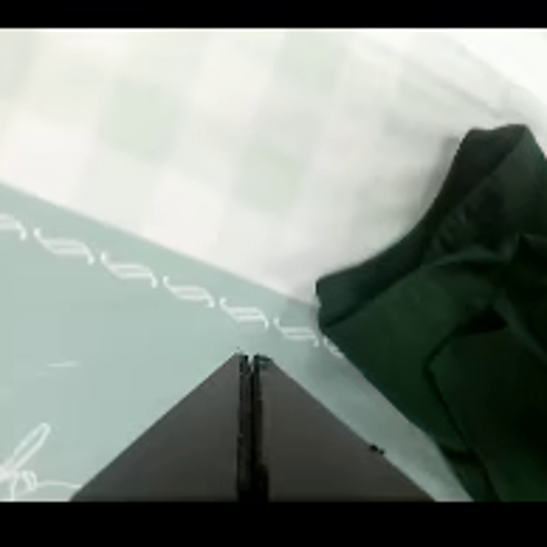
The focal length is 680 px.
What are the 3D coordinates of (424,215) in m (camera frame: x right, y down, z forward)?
(0.094, -0.036, 0.423)

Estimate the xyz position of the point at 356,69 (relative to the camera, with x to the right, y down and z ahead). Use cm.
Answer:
(5.0, -12.2, 40.6)

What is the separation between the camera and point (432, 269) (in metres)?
0.407

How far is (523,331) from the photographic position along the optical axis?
43.1cm

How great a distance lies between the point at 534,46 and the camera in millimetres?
462

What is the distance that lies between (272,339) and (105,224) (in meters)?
0.111

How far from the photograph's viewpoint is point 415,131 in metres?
0.423

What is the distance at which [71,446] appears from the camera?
33.1 cm

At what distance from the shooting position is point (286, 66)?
386 mm

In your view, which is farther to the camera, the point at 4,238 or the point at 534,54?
the point at 534,54

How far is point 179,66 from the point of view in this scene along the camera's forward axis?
360mm

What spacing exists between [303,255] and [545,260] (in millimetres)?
160

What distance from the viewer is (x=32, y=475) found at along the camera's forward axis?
1.060 feet

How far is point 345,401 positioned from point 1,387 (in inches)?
7.47

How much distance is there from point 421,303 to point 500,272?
0.203 feet

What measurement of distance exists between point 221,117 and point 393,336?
0.523ft

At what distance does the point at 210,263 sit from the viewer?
365mm

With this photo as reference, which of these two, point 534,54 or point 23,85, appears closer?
point 23,85

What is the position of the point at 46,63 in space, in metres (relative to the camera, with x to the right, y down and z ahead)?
(-0.111, -0.103, 0.331)

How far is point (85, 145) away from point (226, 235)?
87 millimetres
